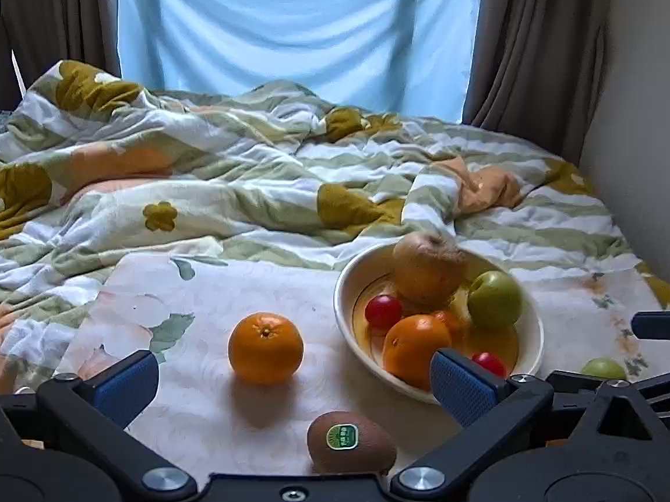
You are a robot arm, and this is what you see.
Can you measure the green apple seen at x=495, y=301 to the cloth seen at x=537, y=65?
My estimate is 126.5 centimeters.
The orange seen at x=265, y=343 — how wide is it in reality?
Something like 5.7 centimeters.
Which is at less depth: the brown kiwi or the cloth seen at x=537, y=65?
The closer one is the brown kiwi.
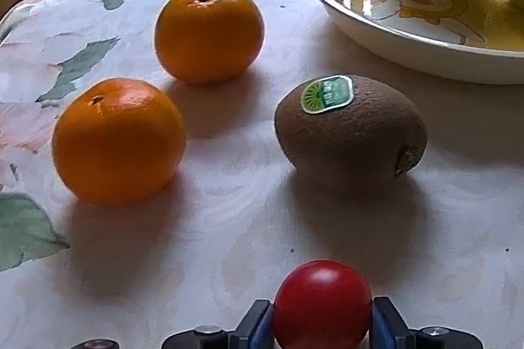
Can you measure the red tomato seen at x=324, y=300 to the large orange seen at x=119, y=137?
My estimate is 10.4 centimeters.
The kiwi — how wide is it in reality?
Something like 5.9 centimeters.
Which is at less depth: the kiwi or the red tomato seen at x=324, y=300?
The closer one is the red tomato.
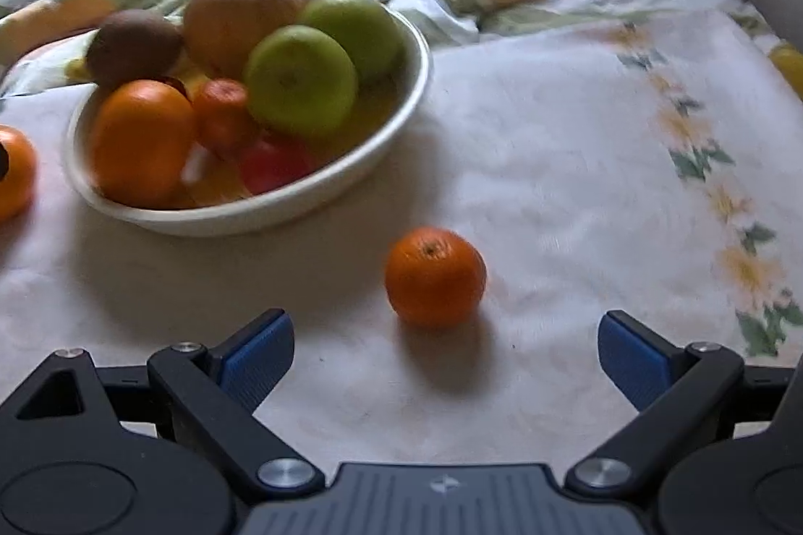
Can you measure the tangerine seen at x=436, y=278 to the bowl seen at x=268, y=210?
My estimate is 7.0 centimeters.
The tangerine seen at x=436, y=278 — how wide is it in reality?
Something like 3.5 centimeters.
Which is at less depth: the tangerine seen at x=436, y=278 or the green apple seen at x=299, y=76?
The closer one is the tangerine.
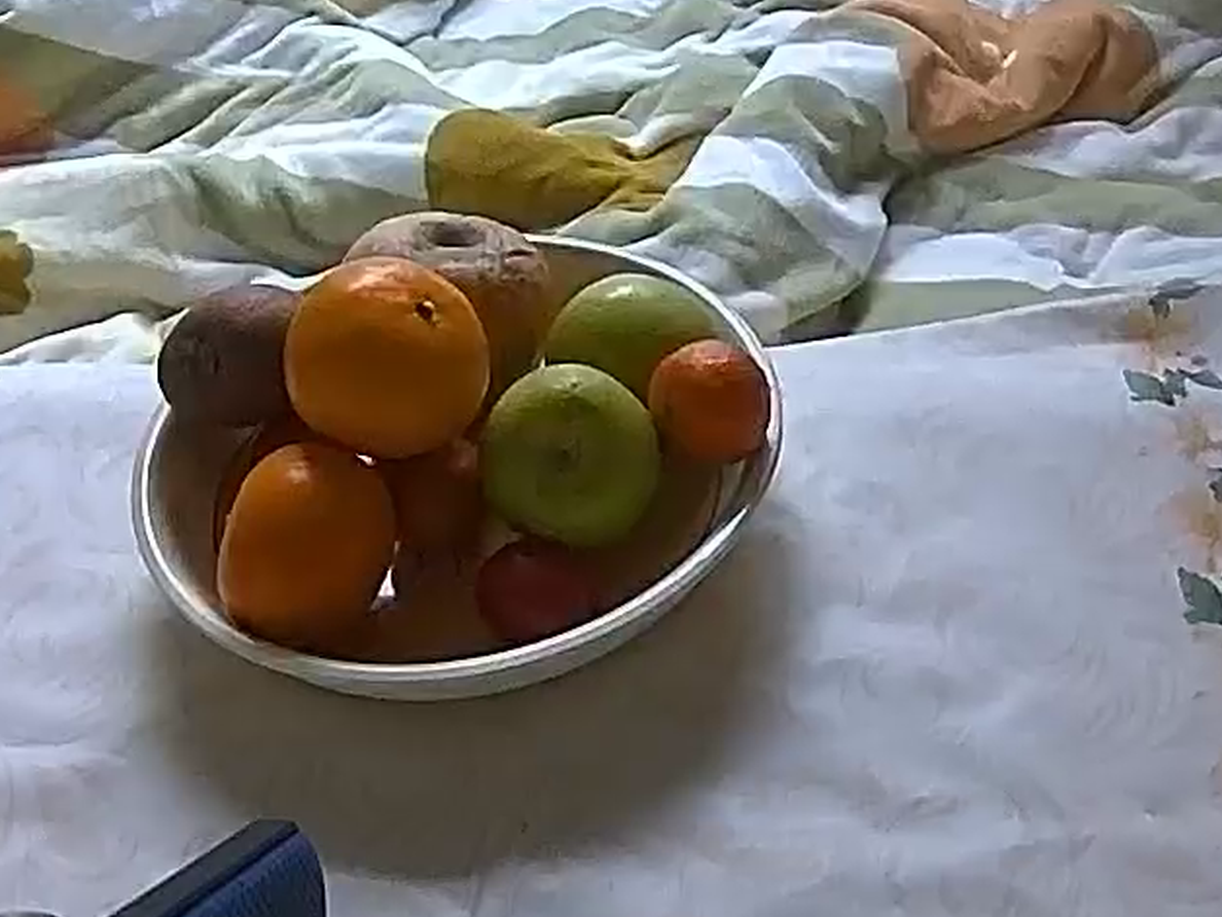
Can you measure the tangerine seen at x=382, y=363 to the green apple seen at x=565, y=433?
My estimate is 5.3 centimeters.
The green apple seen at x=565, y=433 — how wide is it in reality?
Something like 5.1 centimeters.
